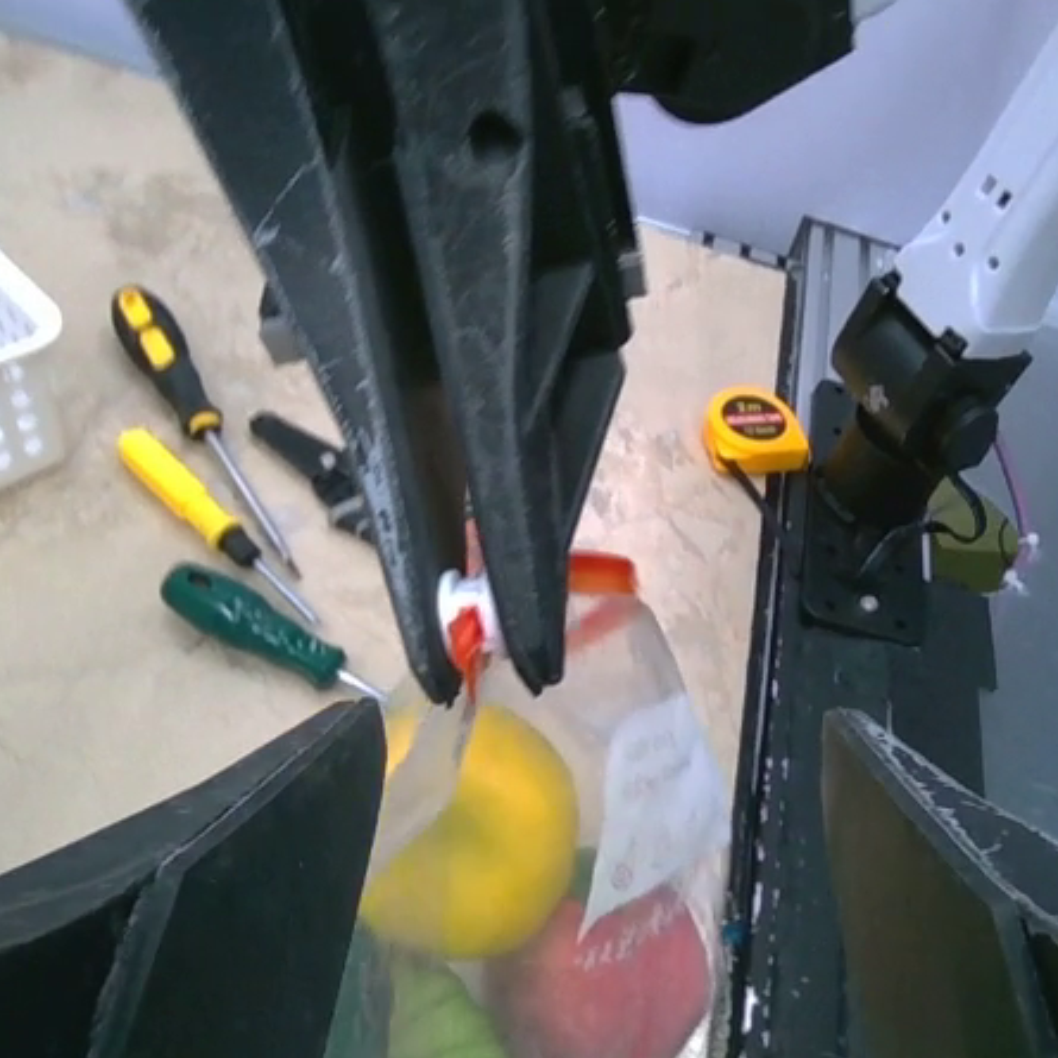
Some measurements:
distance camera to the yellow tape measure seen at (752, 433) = 608 millimeters
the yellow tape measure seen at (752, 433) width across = 60 millimeters
